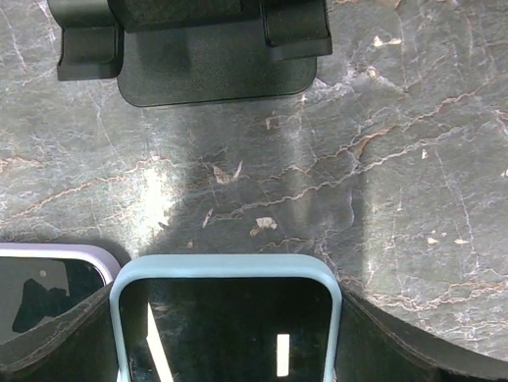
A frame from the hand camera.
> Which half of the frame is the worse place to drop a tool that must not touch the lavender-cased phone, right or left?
Left
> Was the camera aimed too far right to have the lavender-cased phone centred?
Yes
